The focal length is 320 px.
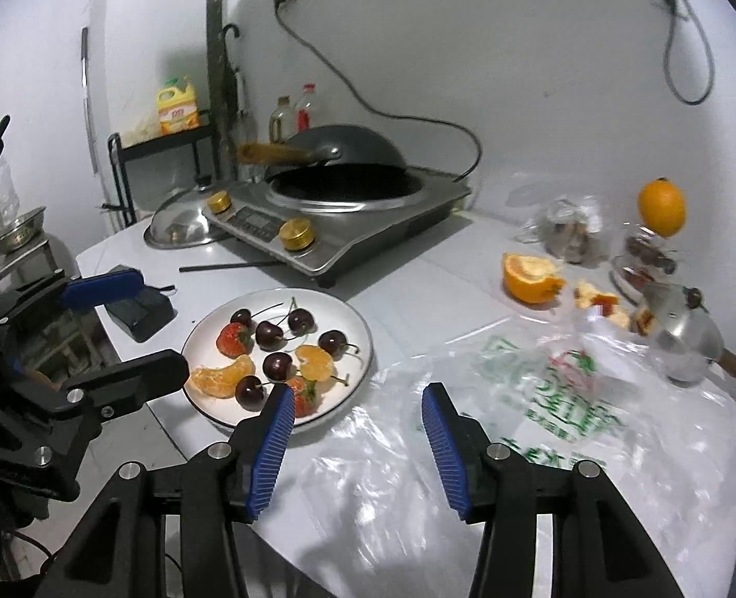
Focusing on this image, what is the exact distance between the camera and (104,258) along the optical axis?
0.512 metres

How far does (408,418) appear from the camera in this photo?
9.96 inches

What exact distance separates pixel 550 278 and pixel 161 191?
1303 mm

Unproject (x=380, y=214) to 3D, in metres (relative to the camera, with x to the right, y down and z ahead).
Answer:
(0.018, -0.115, 0.423)

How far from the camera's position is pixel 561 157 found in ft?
1.656

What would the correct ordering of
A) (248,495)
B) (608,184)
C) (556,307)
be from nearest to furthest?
(248,495) < (556,307) < (608,184)

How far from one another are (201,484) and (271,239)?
36.1 cm

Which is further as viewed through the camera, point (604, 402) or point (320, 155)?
point (320, 155)

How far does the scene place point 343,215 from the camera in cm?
42.0

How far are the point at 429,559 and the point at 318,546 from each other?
0.248 feet

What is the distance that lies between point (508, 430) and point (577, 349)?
0.309 ft

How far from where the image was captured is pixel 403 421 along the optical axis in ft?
0.820

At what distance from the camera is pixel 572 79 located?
0.407 m

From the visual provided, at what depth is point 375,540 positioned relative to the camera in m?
0.170

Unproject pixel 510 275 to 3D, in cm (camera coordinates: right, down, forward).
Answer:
(18.4, -3.1, 38.4)

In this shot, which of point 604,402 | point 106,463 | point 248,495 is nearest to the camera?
point 248,495

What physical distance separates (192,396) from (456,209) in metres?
0.637

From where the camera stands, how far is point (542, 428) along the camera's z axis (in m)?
0.242

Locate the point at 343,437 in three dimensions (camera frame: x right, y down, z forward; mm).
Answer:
(-19, 110, 237)

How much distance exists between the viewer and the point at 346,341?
0.994 feet

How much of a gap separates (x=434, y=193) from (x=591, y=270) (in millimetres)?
332

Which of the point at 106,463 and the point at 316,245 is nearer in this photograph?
the point at 316,245
